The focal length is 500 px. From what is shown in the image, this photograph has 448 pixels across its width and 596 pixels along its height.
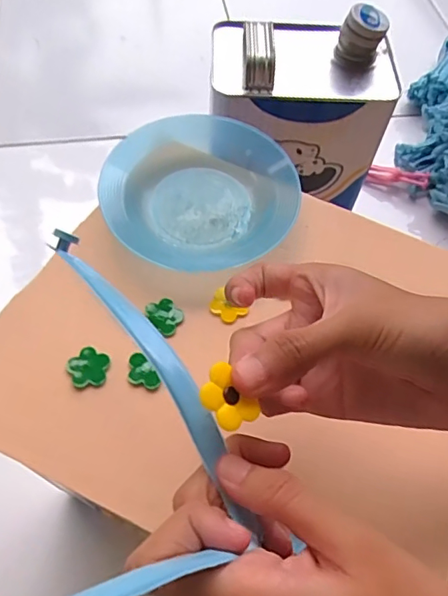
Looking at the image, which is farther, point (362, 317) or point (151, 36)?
point (151, 36)

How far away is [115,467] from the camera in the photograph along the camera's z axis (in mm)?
264

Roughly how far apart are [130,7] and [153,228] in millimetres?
877

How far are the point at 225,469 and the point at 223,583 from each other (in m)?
0.04

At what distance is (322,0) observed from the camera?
2.983 feet

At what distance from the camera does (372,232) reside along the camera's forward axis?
1.127ft

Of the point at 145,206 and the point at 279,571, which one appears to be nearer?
the point at 279,571

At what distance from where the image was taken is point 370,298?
7.81 inches

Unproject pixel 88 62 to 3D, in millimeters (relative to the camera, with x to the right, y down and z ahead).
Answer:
(-333, -579, 1224)

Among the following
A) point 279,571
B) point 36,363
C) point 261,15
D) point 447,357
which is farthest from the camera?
point 261,15

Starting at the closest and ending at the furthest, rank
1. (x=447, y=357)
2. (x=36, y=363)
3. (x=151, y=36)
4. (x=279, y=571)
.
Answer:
(x=279, y=571) → (x=447, y=357) → (x=36, y=363) → (x=151, y=36)

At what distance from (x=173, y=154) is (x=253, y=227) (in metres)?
0.08

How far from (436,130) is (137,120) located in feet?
3.17

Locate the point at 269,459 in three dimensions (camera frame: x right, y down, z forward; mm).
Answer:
(18, 62, 193)

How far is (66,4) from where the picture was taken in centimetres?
103.3

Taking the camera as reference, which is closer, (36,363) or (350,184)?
(36,363)

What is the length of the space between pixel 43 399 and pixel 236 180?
0.636 ft

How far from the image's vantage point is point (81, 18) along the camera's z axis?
1077mm

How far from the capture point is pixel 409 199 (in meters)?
0.68

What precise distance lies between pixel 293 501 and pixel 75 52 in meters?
1.28

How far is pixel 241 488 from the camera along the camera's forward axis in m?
0.18

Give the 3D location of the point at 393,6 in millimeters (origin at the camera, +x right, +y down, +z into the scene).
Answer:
(320, -552, 932)

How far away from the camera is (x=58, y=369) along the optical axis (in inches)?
11.27
